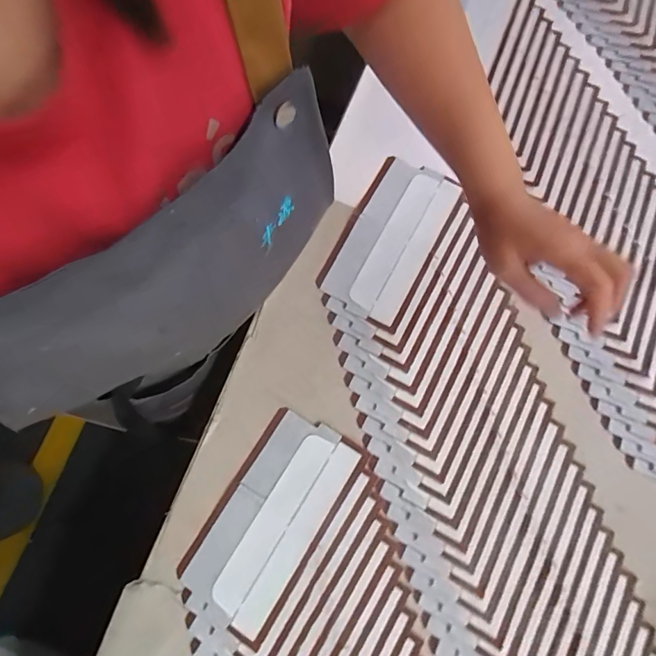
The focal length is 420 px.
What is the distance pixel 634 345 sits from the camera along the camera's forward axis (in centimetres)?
54.6

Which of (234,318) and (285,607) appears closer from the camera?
(234,318)

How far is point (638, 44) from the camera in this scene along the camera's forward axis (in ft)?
2.210

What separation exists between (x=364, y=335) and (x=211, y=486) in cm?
26.5

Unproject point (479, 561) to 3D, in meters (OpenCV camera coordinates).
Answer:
(0.177, 0.273, 0.491)

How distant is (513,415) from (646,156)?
17.89 inches

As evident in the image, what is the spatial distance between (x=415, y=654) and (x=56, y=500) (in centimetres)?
120.6

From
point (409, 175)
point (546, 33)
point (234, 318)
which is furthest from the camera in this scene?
point (546, 33)

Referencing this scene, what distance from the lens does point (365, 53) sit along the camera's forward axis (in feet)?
1.187

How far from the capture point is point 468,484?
1.676 feet

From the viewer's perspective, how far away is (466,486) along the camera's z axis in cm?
51.0

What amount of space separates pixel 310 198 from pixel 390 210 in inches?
13.11

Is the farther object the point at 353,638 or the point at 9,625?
the point at 9,625

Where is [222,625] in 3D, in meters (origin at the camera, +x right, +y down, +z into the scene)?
(-0.120, 0.337, 0.475)

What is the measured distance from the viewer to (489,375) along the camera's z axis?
539mm

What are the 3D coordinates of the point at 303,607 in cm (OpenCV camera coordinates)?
(-2.8, 31.8, 47.7)

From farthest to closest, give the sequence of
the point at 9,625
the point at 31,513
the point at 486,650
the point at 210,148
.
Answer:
the point at 31,513 > the point at 9,625 > the point at 486,650 > the point at 210,148

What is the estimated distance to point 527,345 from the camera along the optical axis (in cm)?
55.4

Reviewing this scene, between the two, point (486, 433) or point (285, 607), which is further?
point (486, 433)

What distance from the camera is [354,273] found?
1.871 feet

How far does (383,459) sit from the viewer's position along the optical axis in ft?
1.706

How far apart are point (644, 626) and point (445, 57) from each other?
0.630 metres

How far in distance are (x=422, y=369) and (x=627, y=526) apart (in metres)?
0.302
